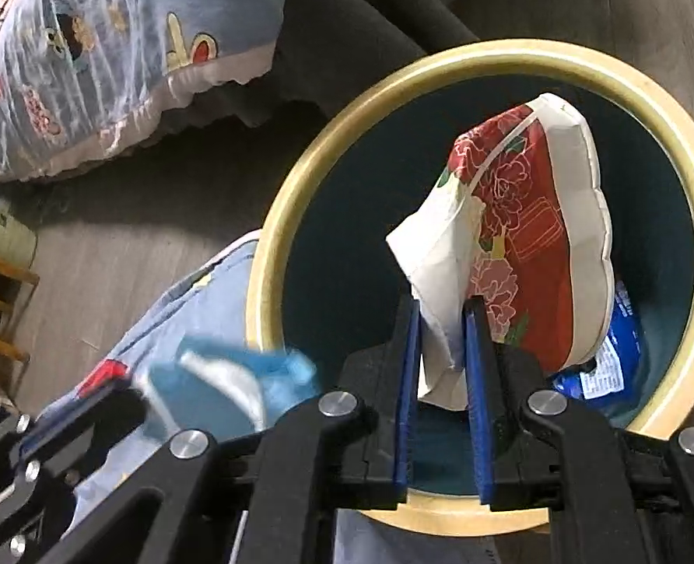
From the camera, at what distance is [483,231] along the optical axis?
4.92 inches

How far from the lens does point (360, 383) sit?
0.094 m

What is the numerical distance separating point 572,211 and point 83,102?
75.7cm

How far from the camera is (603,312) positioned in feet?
0.453

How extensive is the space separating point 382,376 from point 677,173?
17.2 cm

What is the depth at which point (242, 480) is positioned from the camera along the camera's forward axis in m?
0.078

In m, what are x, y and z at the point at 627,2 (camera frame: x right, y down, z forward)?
(0.367, -0.368, 0.477)

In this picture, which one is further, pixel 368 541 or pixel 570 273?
pixel 368 541

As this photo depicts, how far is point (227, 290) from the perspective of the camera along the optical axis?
0.348 meters

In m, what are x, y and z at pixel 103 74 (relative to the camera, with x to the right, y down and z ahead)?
(-0.345, -0.258, 0.548)

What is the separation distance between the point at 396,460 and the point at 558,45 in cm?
23.5

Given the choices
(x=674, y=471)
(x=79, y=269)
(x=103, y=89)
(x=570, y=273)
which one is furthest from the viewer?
(x=79, y=269)

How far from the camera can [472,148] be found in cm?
11.8

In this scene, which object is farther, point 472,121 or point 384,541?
point 472,121

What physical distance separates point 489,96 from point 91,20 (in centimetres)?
51.2

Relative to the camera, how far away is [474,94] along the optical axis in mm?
267

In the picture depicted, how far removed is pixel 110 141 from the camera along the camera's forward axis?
0.683 metres

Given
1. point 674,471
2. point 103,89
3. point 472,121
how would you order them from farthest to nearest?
point 103,89
point 472,121
point 674,471

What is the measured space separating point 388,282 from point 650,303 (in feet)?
0.692

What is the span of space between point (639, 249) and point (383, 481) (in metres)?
0.310

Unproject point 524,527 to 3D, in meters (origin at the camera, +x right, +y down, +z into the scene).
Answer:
(0.063, 0.099, 0.161)

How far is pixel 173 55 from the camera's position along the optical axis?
0.292 m

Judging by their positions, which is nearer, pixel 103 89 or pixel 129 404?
pixel 129 404
